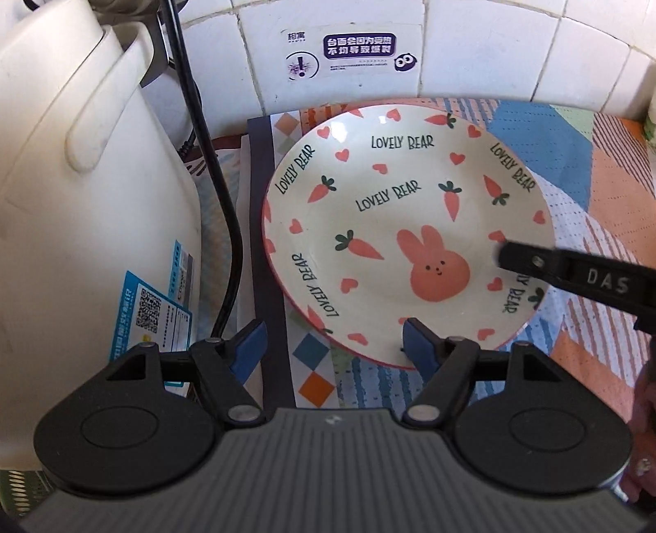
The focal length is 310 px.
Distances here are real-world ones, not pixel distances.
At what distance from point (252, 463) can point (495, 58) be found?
346 mm

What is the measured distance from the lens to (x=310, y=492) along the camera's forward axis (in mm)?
40

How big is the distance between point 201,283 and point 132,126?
4.90 inches

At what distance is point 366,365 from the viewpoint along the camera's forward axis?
178 millimetres

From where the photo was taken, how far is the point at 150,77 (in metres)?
0.16

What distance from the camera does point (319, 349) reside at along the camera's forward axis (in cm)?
18.3

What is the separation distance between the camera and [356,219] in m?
0.21

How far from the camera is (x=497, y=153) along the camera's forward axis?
212mm

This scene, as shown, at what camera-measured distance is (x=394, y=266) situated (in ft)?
0.65

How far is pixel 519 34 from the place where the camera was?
0.650 ft

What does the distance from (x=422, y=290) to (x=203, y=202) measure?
182 mm

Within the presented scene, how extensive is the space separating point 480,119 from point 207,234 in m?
0.27

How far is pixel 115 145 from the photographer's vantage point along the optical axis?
0.317 feet

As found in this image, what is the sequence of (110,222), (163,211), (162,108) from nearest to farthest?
1. (110,222)
2. (163,211)
3. (162,108)

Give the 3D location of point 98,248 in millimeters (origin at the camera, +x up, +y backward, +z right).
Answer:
(2, -89, -86)

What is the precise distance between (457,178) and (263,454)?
233 mm

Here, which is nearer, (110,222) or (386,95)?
(110,222)

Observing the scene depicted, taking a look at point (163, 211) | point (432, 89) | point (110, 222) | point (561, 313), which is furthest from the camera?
point (432, 89)

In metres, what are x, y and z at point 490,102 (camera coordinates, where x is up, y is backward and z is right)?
(0.162, -0.268, 0.169)

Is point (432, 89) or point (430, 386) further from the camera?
point (432, 89)

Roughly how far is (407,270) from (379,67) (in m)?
0.18

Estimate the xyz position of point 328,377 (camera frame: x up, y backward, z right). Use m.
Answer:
(-0.075, -0.176, -0.002)

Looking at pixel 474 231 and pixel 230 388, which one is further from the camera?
pixel 474 231
